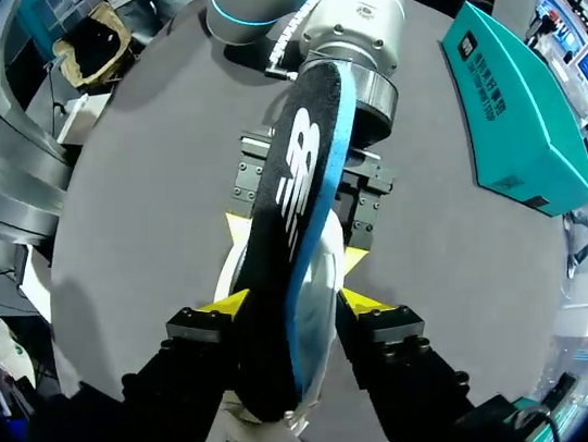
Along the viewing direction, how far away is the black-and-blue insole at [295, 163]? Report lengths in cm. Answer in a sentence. The distance from the camera to the black-and-blue insole at [295, 163] is 10.3 centimeters.
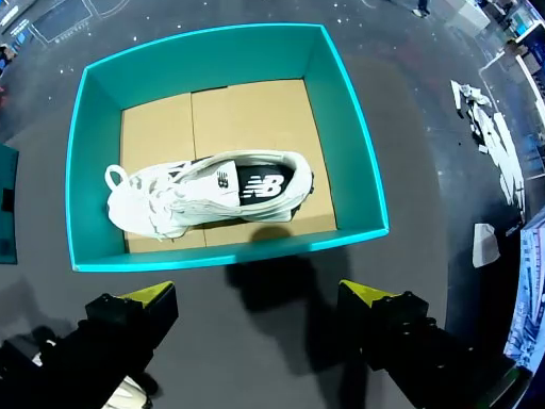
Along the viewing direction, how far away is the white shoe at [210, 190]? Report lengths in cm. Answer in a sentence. The distance from the camera to the white shoe at [210, 190] is 24.6 centimeters.
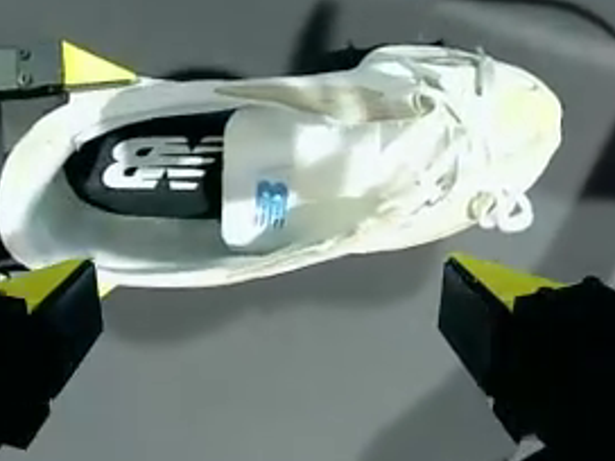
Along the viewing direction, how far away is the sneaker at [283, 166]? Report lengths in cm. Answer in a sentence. The distance from the camera to the sneaker at [283, 166] is 18.8 centimeters.
